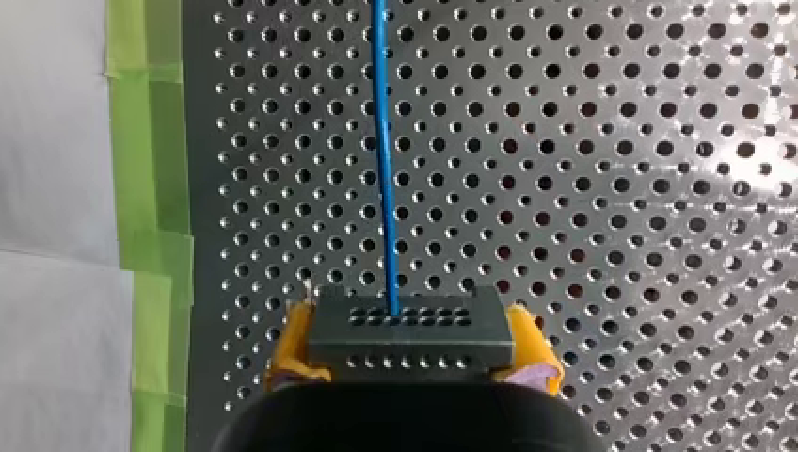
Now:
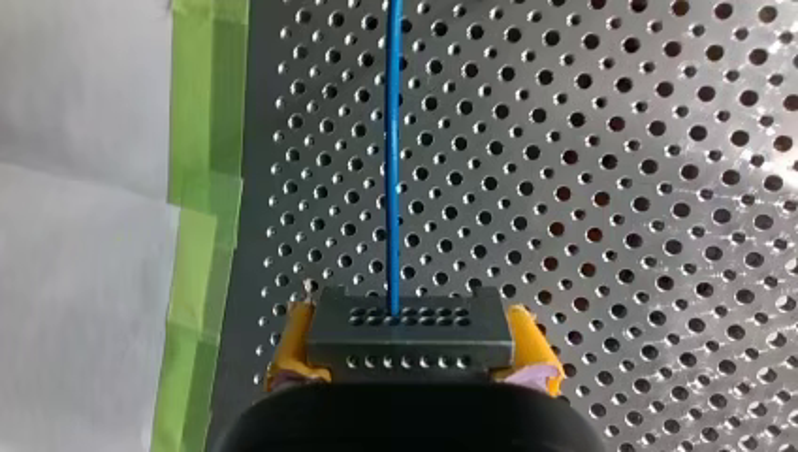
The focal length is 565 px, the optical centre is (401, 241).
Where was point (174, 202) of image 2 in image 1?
[126, 267]
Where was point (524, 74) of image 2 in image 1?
[456, 107]
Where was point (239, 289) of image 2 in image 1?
[200, 345]
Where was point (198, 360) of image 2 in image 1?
[166, 423]
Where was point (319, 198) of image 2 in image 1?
[271, 246]
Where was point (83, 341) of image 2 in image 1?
[47, 417]
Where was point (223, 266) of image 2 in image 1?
[181, 325]
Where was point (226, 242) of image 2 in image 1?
[183, 300]
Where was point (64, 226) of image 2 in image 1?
[16, 302]
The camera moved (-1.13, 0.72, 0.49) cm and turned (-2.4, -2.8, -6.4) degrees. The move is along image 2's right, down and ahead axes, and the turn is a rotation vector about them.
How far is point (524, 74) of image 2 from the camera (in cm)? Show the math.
In image 1: (456, 107)
Lens distortion: small
Corrected for the turn = (456, 107) rotated by (2.4, 2.8, 6.4) degrees = (501, 89)
Shift in x = 501 - 524 = -23 px
Pixels from centre = 501 - 401 = 100 px
Depth = (focal length * move right - pixels from centre * move ahead) / shift = (565 * (-1.13) - 100 * 0.49) / (-23) = (-638.45 - 49) / (-23) = -687.45 / (-23) = 29.9 cm
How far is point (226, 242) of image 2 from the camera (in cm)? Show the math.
In image 1: (183, 300)
Lens distortion: small
Corrected for the turn = (183, 300) rotated by (2.4, 2.8, 6.4) degrees = (211, 253)
Shift in x = 211 - 226 = -15 px
Pixels from centre = 211 - 401 = -190 px
Depth = (focal length * move right - pixels from centre * move ahead) / shift = (565 * (-1.13) - (-190) * 0.49) / (-15) = (-638.45 - (-93.1)) / (-15) = -545.35 / (-15) = 36.4 cm
